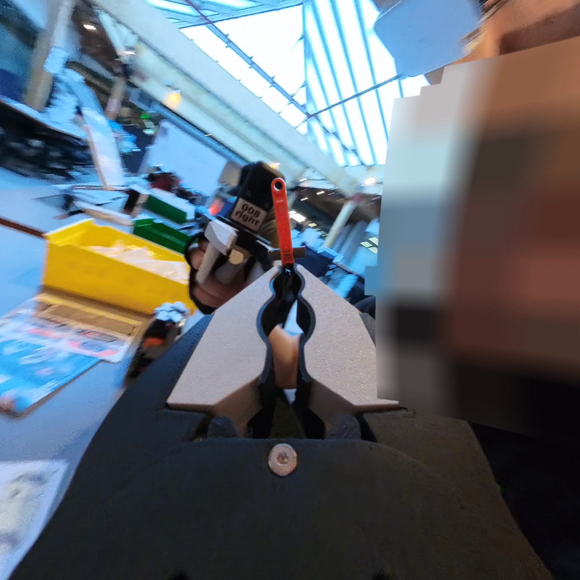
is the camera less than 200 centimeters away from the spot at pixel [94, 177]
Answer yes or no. No
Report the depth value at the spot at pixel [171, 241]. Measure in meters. Approximately 0.86 meters.
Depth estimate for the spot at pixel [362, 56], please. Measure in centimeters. Depth: 497 centimeters.
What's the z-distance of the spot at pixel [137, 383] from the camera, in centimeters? Close to 7 centimeters.
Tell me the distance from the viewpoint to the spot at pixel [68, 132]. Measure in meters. Roughly 3.36 meters from the viewpoint.
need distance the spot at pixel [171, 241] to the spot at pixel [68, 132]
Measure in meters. About 4.15 meters apart.
